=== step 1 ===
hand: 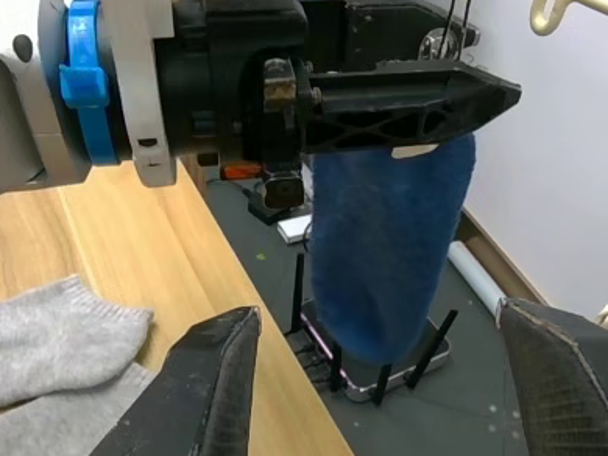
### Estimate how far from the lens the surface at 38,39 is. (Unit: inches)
6.7 in

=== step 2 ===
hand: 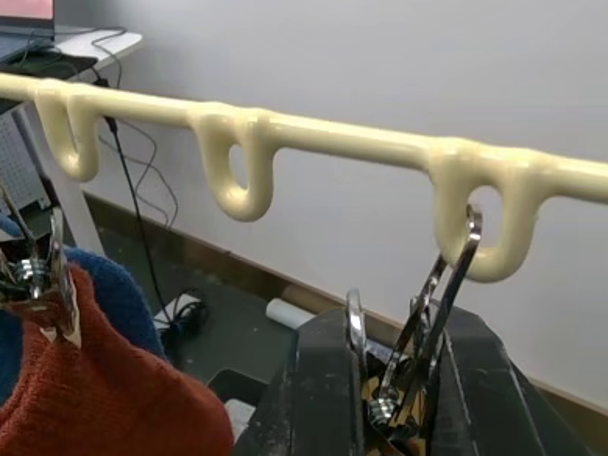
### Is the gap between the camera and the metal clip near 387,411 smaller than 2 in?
no

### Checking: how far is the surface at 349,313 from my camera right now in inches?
3.6 in

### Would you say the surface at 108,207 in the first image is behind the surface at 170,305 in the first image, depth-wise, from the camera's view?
yes

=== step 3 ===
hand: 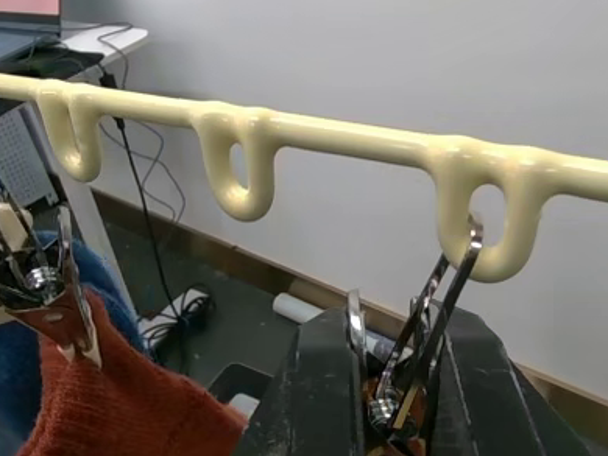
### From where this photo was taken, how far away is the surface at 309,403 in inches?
2.8 in

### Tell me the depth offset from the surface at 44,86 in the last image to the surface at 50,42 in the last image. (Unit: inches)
37.6 in

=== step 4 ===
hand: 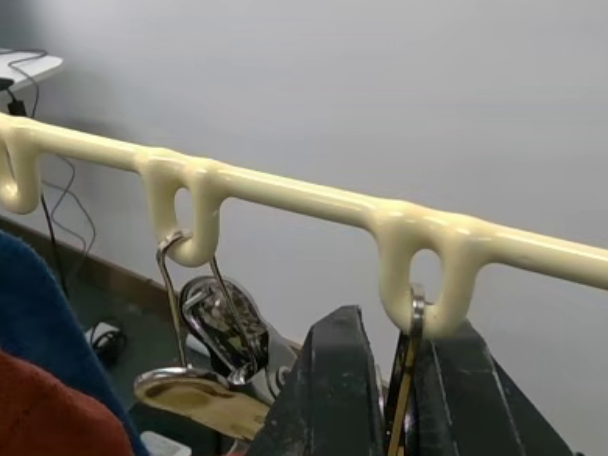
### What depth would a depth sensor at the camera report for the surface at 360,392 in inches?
2.8 in

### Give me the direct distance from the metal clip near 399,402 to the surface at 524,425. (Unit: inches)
0.9 in

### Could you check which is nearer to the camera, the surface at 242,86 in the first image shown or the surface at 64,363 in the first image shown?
the surface at 242,86 in the first image shown

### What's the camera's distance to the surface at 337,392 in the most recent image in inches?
2.8 in

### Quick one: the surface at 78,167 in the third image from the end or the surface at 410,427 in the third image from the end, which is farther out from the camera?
the surface at 78,167 in the third image from the end

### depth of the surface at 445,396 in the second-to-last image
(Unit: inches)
3.0 in

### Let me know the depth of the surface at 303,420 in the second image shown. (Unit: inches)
2.7 in

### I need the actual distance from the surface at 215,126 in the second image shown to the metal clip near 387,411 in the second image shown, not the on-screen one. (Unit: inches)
2.1 in

